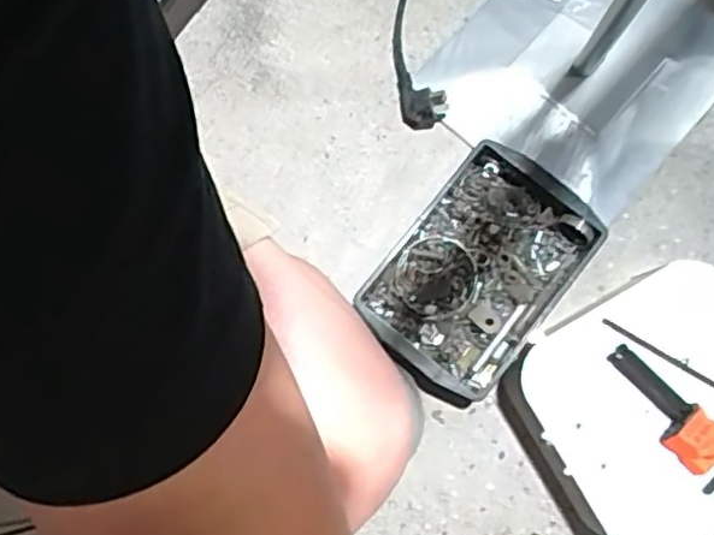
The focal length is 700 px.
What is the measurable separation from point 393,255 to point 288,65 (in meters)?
0.285

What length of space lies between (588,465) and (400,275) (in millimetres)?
276

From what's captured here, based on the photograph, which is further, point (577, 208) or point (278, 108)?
point (278, 108)

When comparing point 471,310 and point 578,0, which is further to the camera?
point 578,0

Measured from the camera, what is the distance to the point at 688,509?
673 millimetres

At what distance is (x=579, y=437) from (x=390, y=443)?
1.469 ft

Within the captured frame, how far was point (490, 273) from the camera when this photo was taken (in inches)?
30.61

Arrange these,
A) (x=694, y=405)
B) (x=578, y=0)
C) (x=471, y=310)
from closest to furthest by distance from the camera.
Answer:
1. (x=694, y=405)
2. (x=471, y=310)
3. (x=578, y=0)

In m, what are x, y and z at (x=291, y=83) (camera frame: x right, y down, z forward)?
(-0.081, -0.230, 0.880)

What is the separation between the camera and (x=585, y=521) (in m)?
0.774

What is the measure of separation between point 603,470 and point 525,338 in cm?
15.6

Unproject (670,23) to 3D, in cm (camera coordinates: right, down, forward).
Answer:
(38.5, -30.1, 84.8)

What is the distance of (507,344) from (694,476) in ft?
0.725

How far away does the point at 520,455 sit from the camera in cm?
79.6

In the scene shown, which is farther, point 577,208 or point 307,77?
point 307,77

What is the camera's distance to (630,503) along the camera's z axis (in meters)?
0.680

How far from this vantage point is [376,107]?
864 millimetres

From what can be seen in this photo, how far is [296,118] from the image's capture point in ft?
2.879

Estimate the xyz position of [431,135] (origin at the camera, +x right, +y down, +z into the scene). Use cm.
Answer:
(9.2, -16.2, 85.6)

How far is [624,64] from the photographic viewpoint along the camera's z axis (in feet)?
2.769

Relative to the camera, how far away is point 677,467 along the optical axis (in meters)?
0.675

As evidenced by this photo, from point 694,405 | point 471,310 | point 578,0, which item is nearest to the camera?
point 694,405

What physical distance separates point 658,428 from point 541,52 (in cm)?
46.7
